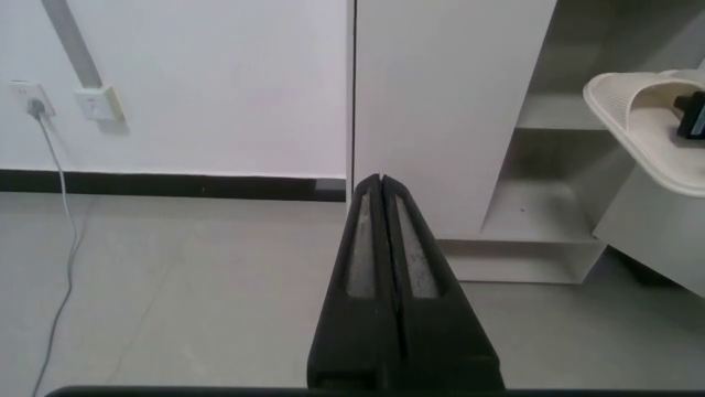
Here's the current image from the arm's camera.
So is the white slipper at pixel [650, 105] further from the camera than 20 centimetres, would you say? Yes.
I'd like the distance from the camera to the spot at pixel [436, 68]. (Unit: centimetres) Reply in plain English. Looking through the camera, the spot at pixel [436, 68] is about 45.3 centimetres away.
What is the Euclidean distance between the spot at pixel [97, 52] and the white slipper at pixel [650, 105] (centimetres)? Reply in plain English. The Euclidean distance from the spot at pixel [97, 52] to the white slipper at pixel [650, 105] measures 88.8 centimetres.
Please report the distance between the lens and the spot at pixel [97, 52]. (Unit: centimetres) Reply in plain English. The spot at pixel [97, 52] appears at a camera distance of 69.3 centimetres.
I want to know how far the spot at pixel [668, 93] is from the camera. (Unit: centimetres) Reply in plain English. The estimated depth of the spot at pixel [668, 93] from the camera is 35.6 centimetres.
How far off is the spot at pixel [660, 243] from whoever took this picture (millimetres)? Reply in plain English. The range from the camera to the spot at pixel [660, 243] is 556 millimetres.
